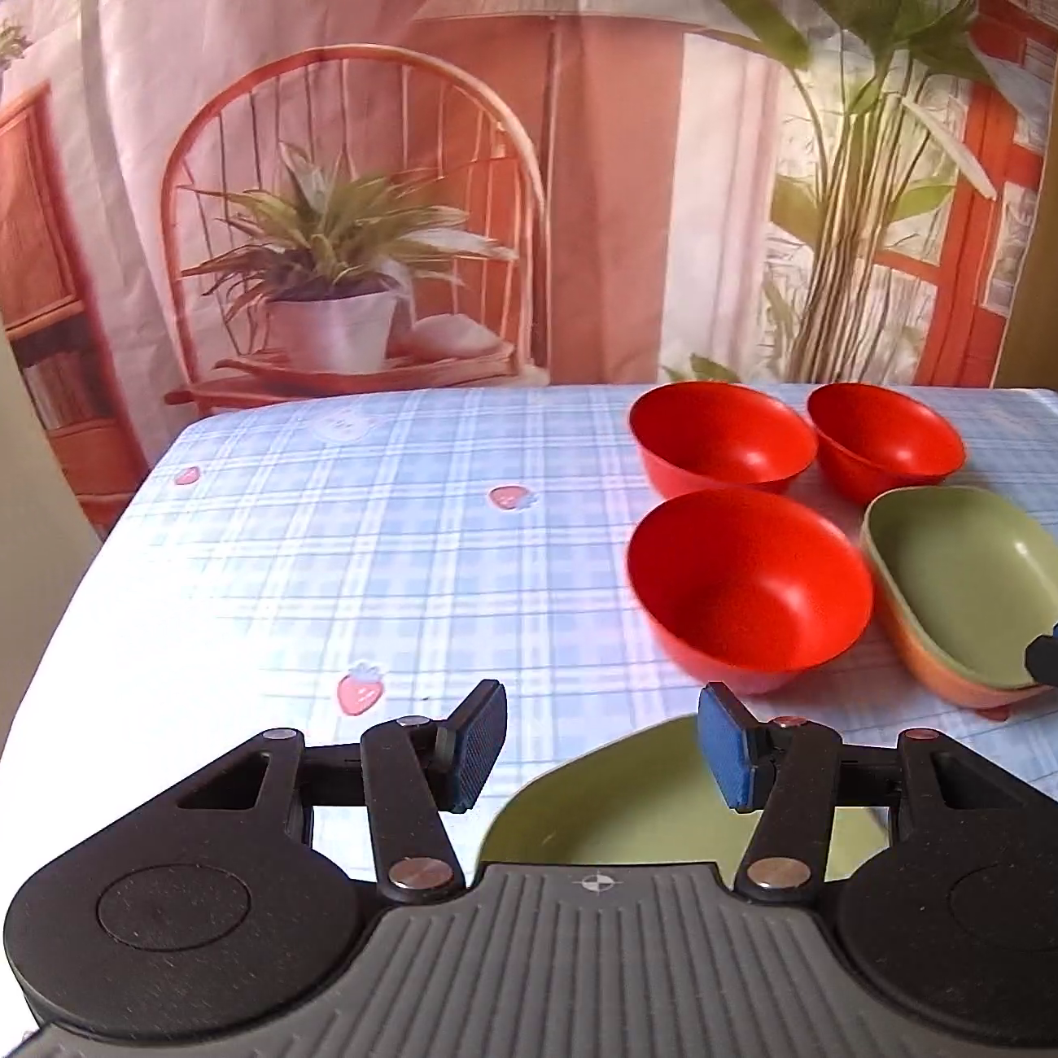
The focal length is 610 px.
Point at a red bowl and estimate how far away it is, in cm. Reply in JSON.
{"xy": [748, 585], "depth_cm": 32.9}
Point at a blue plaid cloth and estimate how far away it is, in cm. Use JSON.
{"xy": [300, 548], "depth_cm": 36.4}
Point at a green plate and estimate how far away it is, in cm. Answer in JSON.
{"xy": [644, 798], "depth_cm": 23.9}
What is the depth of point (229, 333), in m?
0.596
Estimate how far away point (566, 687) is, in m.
0.296
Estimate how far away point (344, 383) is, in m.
0.635
